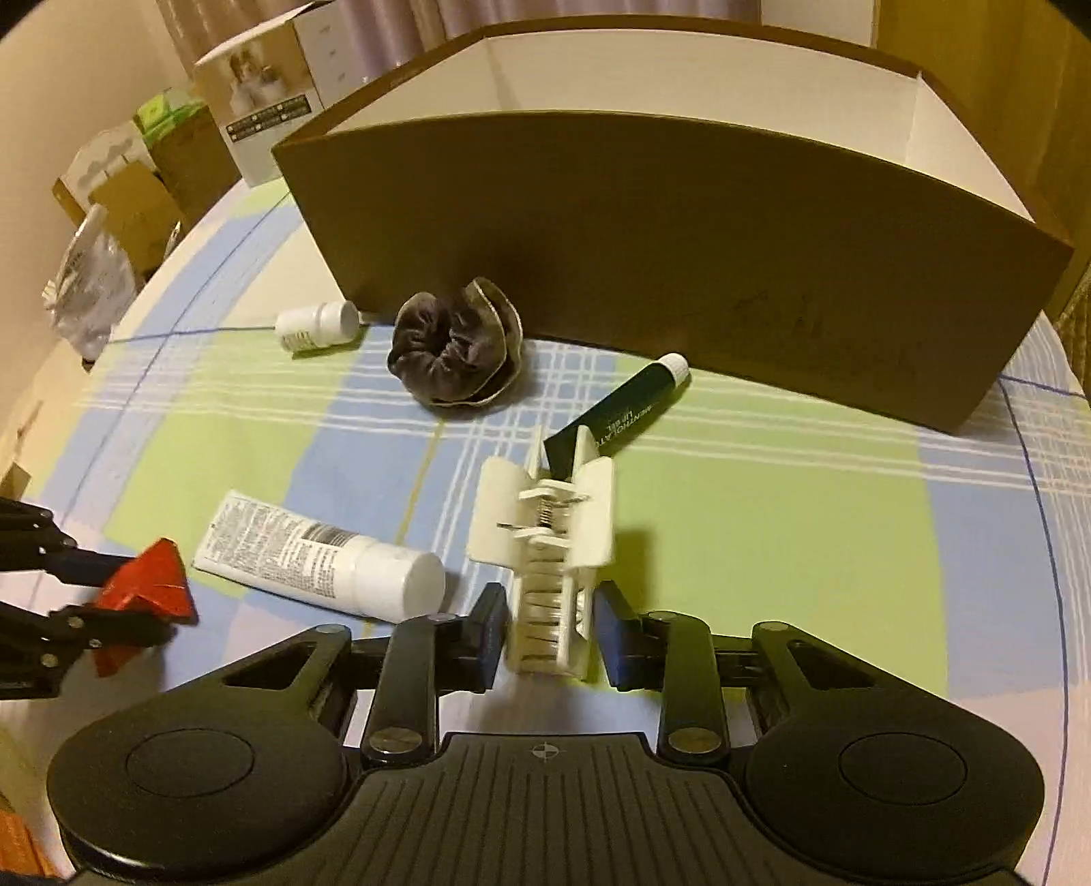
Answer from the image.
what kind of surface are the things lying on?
they're on a surface covered with a plaid cloth in green, blue and white.
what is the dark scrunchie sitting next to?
it's in front of the big brown box, between the small white bottle and the dark green tube.
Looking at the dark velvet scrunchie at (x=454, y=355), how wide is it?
62 mm
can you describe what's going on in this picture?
a black gripper is reaching in from the bottom, with a white claw hair clip between its fingers. around it on a checked cloth are a couple of tubes, a small white bottle and a dark scrunchie, with a large open brown box behind them. another black gripper on the left is holding something red.
